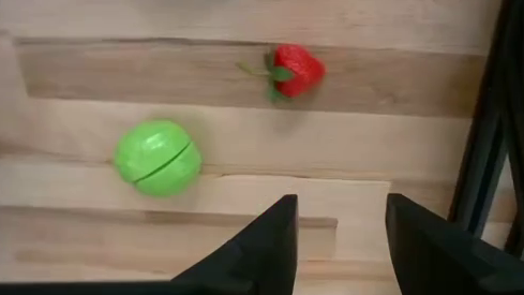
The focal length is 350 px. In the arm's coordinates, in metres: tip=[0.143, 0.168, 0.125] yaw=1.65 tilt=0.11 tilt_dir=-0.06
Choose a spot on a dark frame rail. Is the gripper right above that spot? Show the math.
Dark frame rail: pixel (522, 116)
Going straight down, the gripper lands at: (333, 83)
Gap right in the picture ~ 0.102 m
Gap up in the picture ~ -0.002 m
Picture right, in the arm's axes = (cos(yaw), sin(yaw)) = (cos(1.65), sin(1.65)) = (-0.079, 0.997)
Picture up, in the arm's axes = (-sin(yaw), cos(yaw)) = (-0.997, -0.079)
Move = gap right * picture right + gap up * picture up = 0.102 * (-0.079, 0.997) + (-0.002) * (-0.997, -0.079) = (-0.006, 0.102) m
New position = tip + move = (0.143, 0.168) + (-0.006, 0.102) = (0.137, 0.270) m
Distance to move = sqrt((-0.006)**2 + 0.102**2) = 0.102 m
Lined up (within 0.02 m)? 0.102 >= 0.02, so no
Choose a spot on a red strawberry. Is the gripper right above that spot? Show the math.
Red strawberry: pixel (293, 69)
Going straight down, the gripper lands at: (333, 83)
Gap right in the picture ~ -0.024 m
Gap up in the picture ~ 0.017 m
Picture right, in the arm's axes = (cos(yaw), sin(yaw)) = (cos(1.65), sin(1.65)) = (-0.079, 0.997)
Picture up, in the arm's axes = (-sin(yaw), cos(yaw)) = (-0.997, -0.079)
Move = gap right * picture right + gap up * picture up = -0.024 * (-0.079, 0.997) + 0.017 * (-0.997, -0.079) = (-0.015, -0.025) m
New position = tip + move = (0.143, 0.168) + (-0.015, -0.025) = (0.128, 0.143) m
Distance to move = sqrt((-0.015)**2 + (-0.025)**2) = 0.029 m
Lined up (within 0.02 m)? 0.029 >= 0.02, so no
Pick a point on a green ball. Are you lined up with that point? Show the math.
Green ball: pixel (158, 157)
Going straight down, the gripper lands at: (333, 83)
Gap right in the picture ~ -0.107 m
Gap up in the picture ~ -0.035 m
Picture right, in the arm's axes = (cos(yaw), sin(yaw)) = (cos(1.65), sin(1.65)) = (-0.079, 0.997)
Picture up, in the arm's axes = (-sin(yaw), cos(yaw)) = (-0.997, -0.079)
Move = gap right * picture right + gap up * picture up = -0.107 * (-0.079, 0.997) + (-0.035) * (-0.997, -0.079) = (0.043, -0.104) m
New position = tip + move = (0.143, 0.168) + (0.043, -0.104) = (0.186, 0.064) m
Distance to move = sqrt(0.043**2 + (-0.104)**2) = 0.113 m
Lined up (within 0.02 m)? 0.113 >= 0.02, so no
